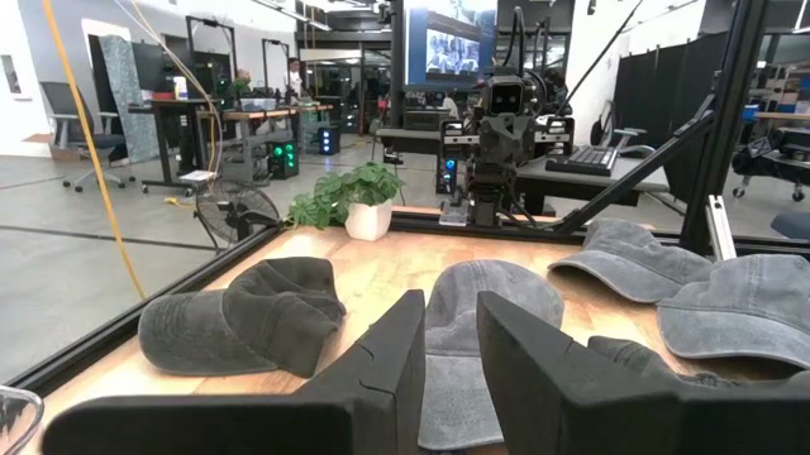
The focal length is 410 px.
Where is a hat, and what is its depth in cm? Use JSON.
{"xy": [251, 327], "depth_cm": 38.4}
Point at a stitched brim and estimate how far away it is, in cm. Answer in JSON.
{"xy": [639, 285], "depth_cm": 52.1}
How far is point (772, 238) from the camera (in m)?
0.74
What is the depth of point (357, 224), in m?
0.71
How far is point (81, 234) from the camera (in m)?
3.24
